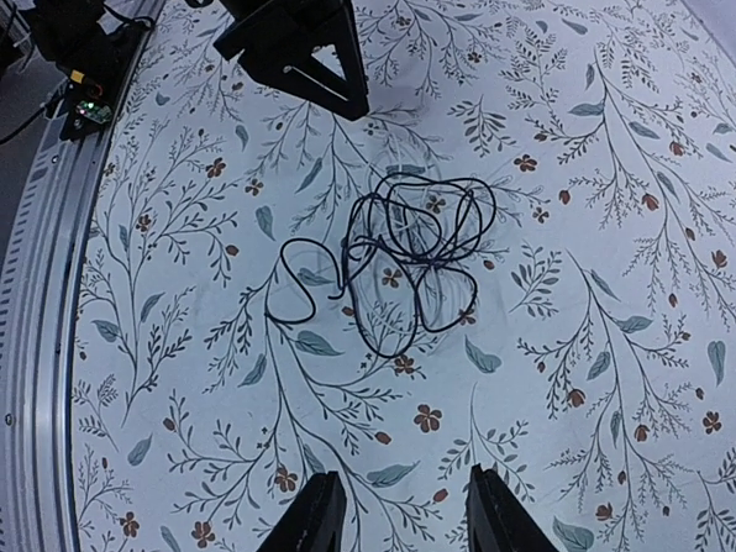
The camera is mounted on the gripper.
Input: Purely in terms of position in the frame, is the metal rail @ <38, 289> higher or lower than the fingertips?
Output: Higher
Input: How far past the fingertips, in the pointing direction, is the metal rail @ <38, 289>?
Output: 0.198 metres
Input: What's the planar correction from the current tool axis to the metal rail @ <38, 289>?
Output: Left 0.331 metres, down 0.050 metres
